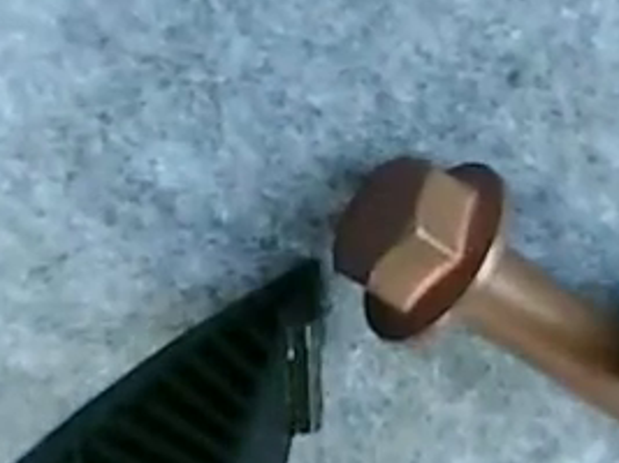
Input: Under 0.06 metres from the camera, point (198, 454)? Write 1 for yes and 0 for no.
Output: 0
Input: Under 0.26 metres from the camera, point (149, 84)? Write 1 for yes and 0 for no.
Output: 1
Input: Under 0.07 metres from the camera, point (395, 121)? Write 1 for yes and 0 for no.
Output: 0
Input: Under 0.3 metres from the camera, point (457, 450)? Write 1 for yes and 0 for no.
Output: 1
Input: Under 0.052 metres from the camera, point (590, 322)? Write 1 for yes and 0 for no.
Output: 0
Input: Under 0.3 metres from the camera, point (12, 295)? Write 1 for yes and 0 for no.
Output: 1
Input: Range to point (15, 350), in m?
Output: 0.124 metres
